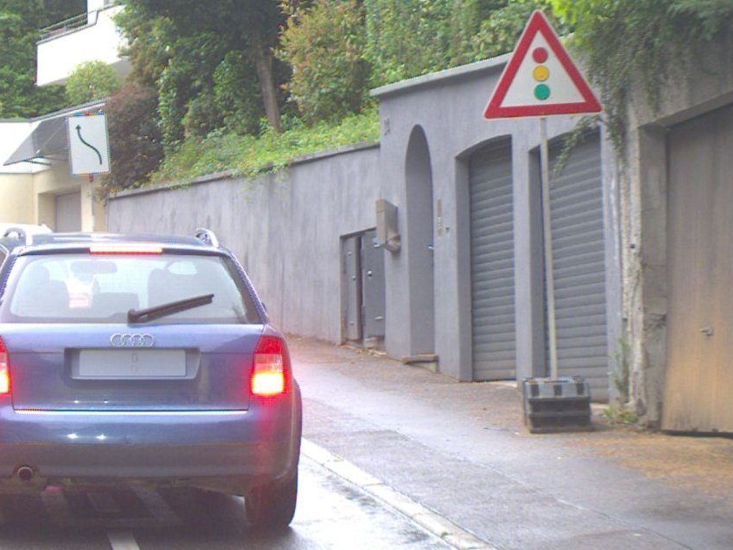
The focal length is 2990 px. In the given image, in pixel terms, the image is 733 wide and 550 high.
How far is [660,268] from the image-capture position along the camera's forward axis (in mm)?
20442

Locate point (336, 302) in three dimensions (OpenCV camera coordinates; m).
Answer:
(-0.33, 0.30, 32.92)

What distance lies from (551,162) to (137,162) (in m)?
21.3

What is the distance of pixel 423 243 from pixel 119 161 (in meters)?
16.5

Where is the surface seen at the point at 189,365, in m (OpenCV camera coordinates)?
(-0.80, 0.41, 13.50)

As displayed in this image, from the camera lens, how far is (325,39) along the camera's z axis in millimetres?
36495

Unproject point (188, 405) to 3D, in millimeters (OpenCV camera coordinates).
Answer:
(-802, 587, 13496)

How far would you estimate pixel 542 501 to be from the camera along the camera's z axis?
15783mm

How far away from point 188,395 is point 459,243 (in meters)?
13.8

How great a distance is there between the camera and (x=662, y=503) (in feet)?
50.7

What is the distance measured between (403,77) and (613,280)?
12.2 m

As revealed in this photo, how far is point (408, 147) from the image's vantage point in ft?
96.5

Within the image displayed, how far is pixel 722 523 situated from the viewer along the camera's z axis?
1434 centimetres

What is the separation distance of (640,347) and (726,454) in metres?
3.13

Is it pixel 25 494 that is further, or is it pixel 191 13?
pixel 191 13

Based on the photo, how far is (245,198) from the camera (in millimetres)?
38495

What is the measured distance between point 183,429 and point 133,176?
3315 centimetres

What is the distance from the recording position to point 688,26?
57.7ft

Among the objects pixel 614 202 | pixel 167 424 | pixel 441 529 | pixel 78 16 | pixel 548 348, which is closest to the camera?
pixel 167 424

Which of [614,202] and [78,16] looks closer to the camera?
[614,202]

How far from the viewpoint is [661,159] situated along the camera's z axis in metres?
20.5

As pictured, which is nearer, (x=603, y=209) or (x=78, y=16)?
(x=603, y=209)

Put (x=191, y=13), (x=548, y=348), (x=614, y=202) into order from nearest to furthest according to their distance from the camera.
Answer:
1. (x=614, y=202)
2. (x=548, y=348)
3. (x=191, y=13)
